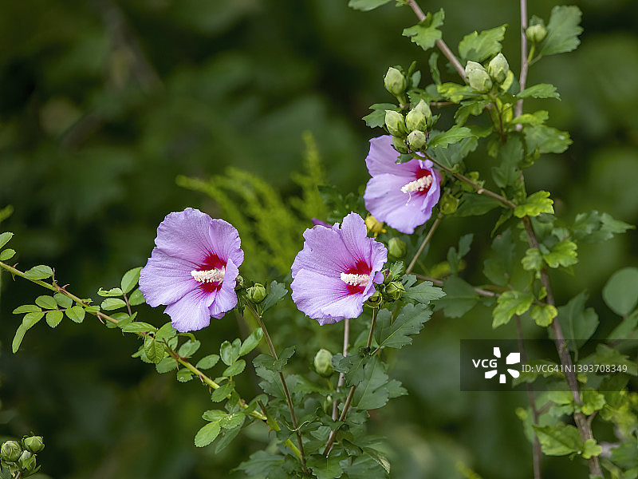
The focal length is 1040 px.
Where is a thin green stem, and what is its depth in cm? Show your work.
Location: (423, 243)
Edges: (406, 274), (441, 214)
Size in the image = sqrt((441 - 406)**2 + (274 - 214)**2) = 69 px
Real size ~ 4.8 cm
Depth = focal length * real size / size in the image = 1040 * 4.8 / 69 = 72.3 cm
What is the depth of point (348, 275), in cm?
67.1
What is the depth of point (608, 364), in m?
0.78
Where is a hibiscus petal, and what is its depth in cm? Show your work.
Location: (166, 279)
Edges: (139, 289), (195, 266)
Size in the image = sqrt((195 - 139)**2 + (289 - 266)**2) = 61 px
Real size ~ 4.0 cm
Depth = focal length * real size / size in the image = 1040 * 4.0 / 61 = 68.2 cm
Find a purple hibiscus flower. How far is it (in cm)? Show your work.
Location: (192, 268)
Edges: (183, 332), (202, 212)
Size in the image = sqrt((202 - 183)**2 + (332 - 212)**2) = 121 px
Real size ~ 7.9 cm
Depth = focal length * real size / size in the image = 1040 * 7.9 / 121 = 67.9 cm
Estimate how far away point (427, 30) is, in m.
0.73
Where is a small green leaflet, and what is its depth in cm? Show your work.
Location: (481, 45)
Edges: (461, 55), (506, 25)
Size in the image = sqrt((506 - 461)**2 + (55 - 25)**2) = 54 px
Real size ~ 3.9 cm
Depth = focal length * real size / size in the image = 1040 * 3.9 / 54 = 75.1 cm
